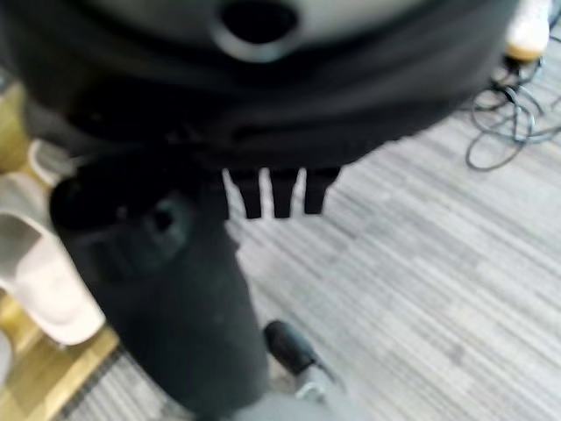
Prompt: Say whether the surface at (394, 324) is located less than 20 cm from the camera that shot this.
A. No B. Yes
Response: A

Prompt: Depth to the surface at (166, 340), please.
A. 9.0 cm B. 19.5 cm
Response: A

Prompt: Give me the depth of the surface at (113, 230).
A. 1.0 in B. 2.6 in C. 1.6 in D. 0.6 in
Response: B

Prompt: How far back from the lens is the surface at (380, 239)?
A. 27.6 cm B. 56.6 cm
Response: B

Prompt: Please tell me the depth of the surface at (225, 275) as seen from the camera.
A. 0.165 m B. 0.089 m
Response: B

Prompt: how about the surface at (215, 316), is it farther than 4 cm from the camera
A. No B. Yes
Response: B

